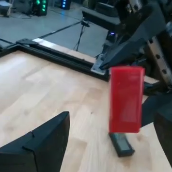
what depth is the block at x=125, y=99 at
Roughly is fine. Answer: 13 centimetres
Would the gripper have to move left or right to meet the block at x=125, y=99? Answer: Right
